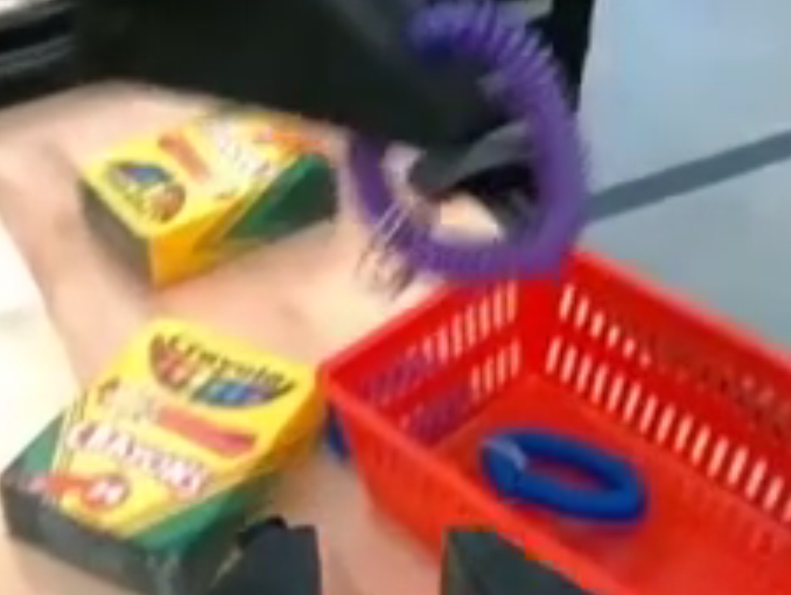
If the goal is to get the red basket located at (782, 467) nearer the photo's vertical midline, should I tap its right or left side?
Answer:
Right.
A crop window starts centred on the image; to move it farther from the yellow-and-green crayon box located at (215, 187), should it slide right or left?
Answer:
Right.
